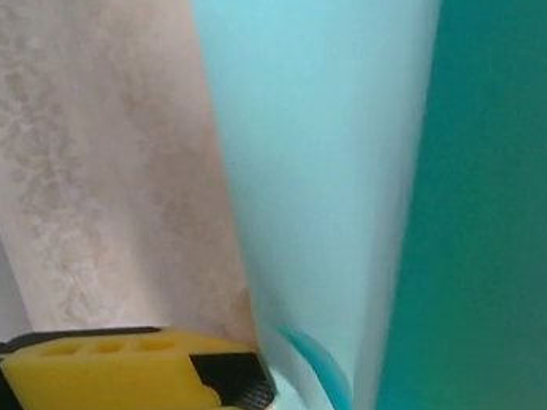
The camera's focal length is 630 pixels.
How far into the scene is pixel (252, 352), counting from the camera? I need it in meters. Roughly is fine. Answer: 0.15 m
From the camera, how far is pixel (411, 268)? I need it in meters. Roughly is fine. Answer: 0.10 m
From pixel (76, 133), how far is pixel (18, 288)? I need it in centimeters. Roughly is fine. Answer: 46 cm
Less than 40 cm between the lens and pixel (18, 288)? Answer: no
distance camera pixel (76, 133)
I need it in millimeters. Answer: 249 mm
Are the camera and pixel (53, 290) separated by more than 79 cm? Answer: no
